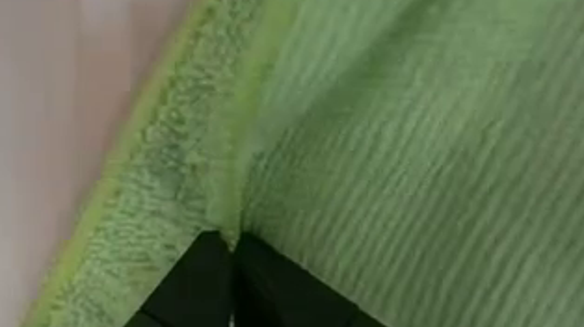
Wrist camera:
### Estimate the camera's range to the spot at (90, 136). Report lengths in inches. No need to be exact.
Around 4 inches.

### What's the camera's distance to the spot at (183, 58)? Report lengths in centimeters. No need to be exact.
Looks like 9 centimeters.

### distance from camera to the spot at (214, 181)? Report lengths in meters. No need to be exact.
Roughly 0.09 meters.

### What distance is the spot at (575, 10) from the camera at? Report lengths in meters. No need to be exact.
Depth: 0.08 meters.

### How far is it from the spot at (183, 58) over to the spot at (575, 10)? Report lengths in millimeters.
Roughly 50 millimeters.

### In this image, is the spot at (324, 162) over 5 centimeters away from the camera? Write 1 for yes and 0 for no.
1

